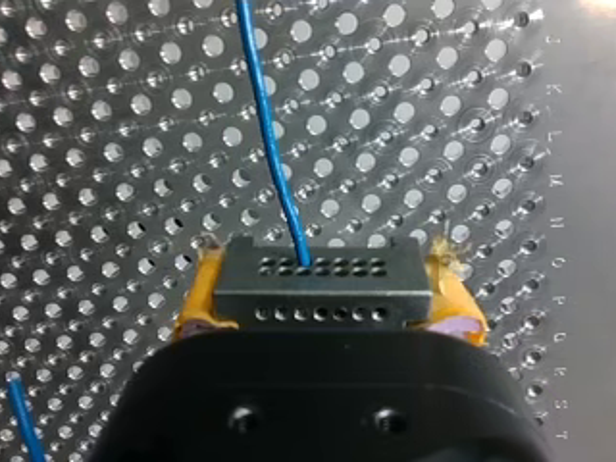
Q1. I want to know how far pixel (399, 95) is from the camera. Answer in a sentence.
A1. Measured from the camera, pixel (399, 95) is 0.257 m away.

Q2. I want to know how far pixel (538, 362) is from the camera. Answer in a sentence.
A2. Measured from the camera, pixel (538, 362) is 0.292 m away.

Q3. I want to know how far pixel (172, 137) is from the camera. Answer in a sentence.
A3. Measured from the camera, pixel (172, 137) is 0.278 m away.

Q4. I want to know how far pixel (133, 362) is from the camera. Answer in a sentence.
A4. Measured from the camera, pixel (133, 362) is 0.327 m away.

